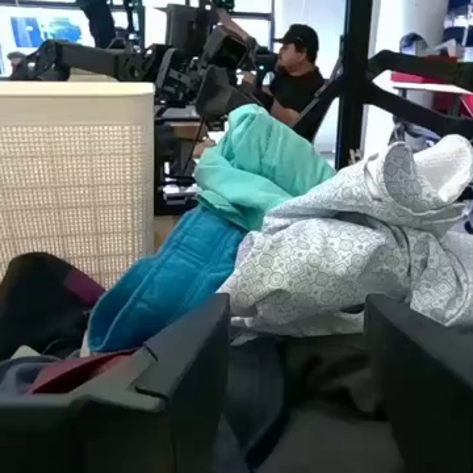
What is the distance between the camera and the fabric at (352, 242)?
0.24 metres
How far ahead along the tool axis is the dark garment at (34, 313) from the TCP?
0.22 metres
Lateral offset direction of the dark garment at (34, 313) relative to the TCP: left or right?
left
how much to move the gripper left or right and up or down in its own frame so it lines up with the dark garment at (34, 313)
left 0.21 metres and down 0.13 metres
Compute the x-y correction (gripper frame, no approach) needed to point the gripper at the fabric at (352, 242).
right 0.04 metres and down 0.03 metres
